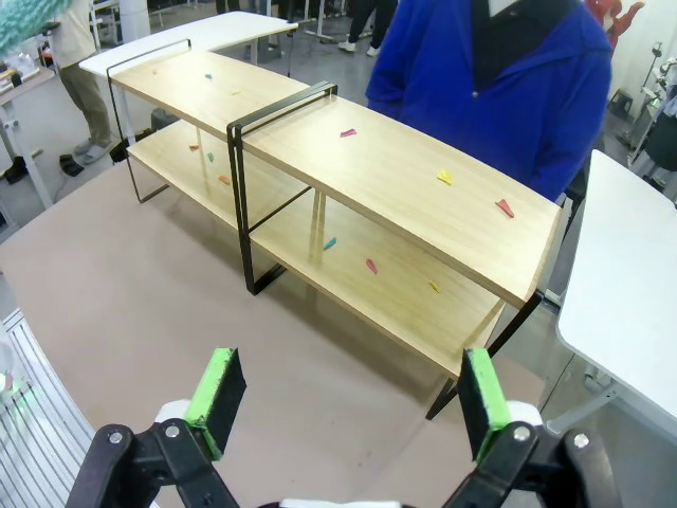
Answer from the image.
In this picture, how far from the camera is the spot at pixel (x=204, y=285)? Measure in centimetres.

about 72.6 cm

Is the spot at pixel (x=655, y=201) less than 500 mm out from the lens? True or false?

false

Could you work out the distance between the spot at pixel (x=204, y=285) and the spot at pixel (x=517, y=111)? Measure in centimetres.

about 68.1 cm

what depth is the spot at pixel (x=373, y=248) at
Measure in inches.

about 24.3 in

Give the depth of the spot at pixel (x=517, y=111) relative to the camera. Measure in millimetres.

about 604 mm

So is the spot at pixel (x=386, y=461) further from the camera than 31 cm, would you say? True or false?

true

